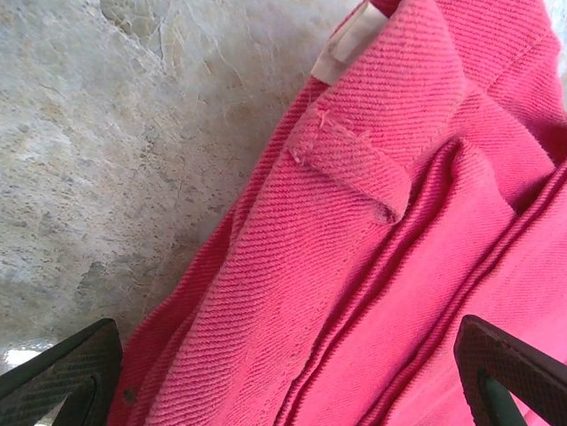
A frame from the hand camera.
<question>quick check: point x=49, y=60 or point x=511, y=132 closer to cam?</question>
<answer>Point x=49, y=60.</answer>
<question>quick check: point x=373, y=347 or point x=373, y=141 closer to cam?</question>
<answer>Point x=373, y=141.</answer>
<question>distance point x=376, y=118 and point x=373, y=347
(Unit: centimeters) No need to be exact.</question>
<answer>Looks like 9 cm.</answer>
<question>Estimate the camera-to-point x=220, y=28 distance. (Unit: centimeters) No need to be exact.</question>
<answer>8 cm from the camera.</answer>
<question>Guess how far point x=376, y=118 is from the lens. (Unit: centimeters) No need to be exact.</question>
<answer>8 cm or so.</answer>
